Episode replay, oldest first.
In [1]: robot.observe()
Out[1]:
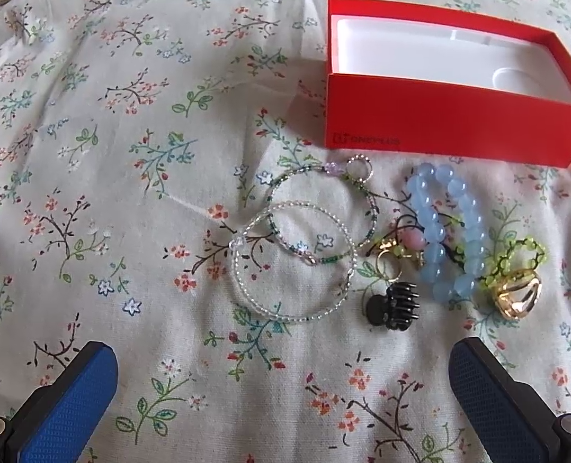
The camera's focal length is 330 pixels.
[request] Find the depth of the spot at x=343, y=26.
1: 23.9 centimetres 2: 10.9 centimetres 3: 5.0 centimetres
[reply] 1
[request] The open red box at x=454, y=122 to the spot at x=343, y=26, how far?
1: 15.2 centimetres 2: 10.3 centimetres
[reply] 2
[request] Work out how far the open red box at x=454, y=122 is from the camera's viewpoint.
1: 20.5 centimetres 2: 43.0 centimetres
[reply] 1
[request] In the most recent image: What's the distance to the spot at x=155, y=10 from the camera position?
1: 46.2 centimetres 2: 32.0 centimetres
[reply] 2
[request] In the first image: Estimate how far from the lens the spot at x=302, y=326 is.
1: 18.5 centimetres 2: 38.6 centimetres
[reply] 1
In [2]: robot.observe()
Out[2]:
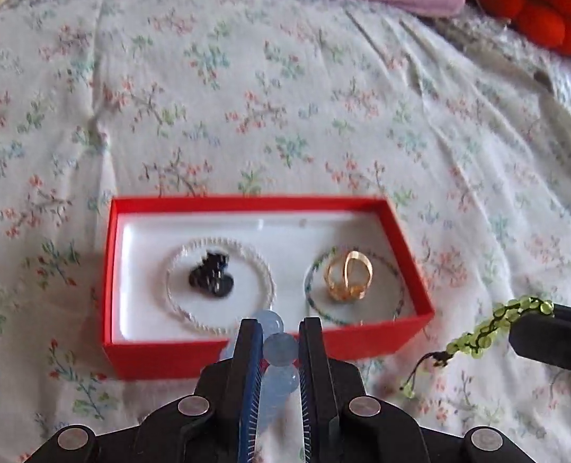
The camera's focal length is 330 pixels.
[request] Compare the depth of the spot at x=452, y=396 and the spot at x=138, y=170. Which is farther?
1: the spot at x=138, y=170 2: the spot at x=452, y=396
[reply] 1
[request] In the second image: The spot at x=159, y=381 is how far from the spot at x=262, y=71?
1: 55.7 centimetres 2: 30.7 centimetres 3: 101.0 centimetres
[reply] 2
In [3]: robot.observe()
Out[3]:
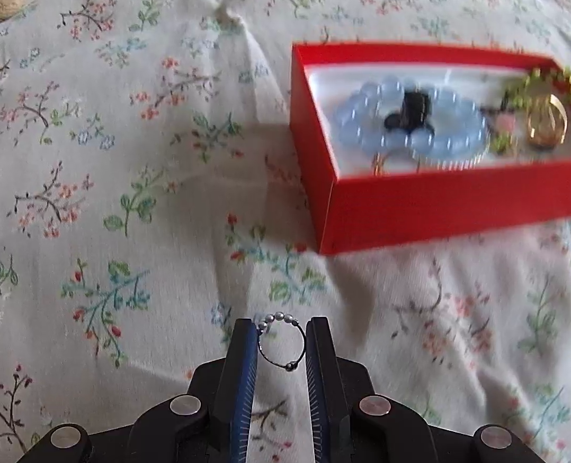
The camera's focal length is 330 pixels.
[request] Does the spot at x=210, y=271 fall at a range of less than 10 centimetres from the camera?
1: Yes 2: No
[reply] 2
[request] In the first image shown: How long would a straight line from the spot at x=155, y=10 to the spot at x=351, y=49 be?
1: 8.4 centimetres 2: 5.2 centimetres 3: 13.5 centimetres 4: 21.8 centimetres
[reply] 4
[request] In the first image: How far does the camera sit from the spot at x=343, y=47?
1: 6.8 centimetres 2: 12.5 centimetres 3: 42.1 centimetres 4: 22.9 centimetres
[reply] 4
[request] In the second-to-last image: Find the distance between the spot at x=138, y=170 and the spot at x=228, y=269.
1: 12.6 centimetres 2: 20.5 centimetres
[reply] 1
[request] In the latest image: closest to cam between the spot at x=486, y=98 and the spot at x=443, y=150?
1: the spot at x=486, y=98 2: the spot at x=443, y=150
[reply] 2
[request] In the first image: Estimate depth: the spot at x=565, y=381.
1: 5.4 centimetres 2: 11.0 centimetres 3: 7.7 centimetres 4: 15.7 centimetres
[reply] 4
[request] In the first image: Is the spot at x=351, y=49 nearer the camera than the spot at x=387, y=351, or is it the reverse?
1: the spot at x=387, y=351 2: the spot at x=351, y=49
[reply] 1
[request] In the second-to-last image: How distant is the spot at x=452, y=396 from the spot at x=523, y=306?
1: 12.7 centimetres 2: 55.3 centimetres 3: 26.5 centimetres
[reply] 1
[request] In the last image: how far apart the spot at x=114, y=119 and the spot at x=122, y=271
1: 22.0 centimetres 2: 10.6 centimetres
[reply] 2
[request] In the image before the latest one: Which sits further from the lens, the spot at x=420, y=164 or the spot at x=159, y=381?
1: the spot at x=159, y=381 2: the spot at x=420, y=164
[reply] 2
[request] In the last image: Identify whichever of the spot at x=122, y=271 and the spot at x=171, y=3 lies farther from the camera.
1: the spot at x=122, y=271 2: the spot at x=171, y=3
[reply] 2
